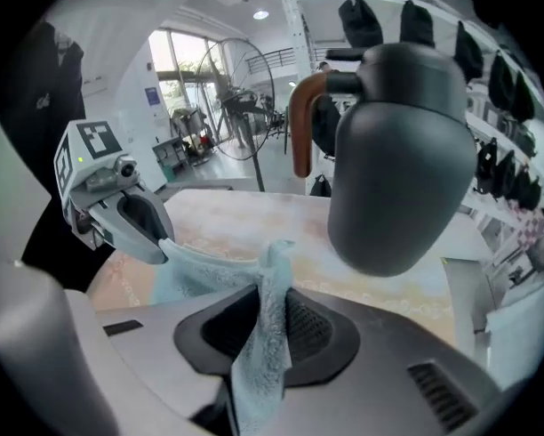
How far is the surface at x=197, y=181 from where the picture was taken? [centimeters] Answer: Looks like 205.6 centimeters.
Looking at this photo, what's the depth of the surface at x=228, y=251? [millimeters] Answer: Around 205 millimeters.
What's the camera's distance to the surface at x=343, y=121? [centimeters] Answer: Roughly 9.5 centimeters.
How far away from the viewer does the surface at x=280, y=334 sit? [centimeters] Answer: It's about 8.7 centimeters away.
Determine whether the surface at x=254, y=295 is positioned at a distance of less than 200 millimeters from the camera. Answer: Yes.
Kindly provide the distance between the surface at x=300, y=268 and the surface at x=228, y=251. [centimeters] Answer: They're about 11.5 centimeters apart.
